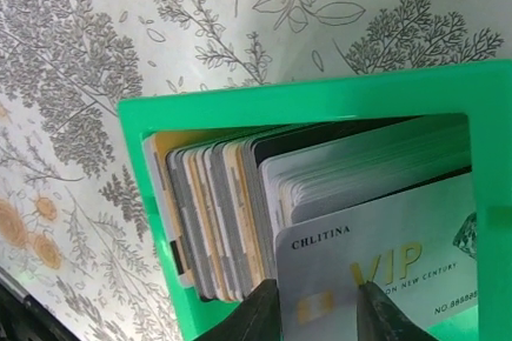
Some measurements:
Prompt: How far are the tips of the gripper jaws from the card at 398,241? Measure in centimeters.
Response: about 2.7 cm

